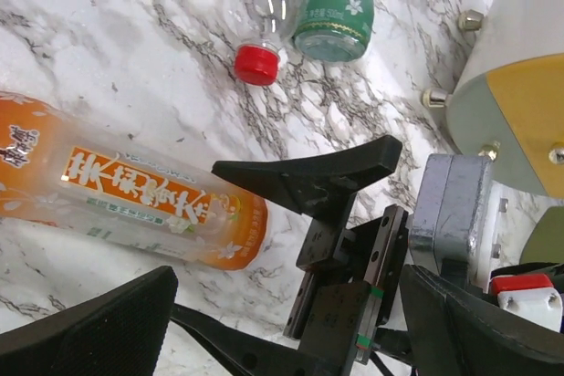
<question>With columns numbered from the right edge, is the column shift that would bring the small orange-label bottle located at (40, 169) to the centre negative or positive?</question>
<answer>Negative.</answer>
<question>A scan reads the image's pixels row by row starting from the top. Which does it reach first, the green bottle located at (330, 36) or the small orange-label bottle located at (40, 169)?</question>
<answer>The green bottle.</answer>
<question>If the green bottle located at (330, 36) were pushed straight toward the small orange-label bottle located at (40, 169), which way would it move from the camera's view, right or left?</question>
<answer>Left.</answer>
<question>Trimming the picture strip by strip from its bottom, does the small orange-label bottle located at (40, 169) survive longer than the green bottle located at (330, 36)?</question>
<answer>No.</answer>
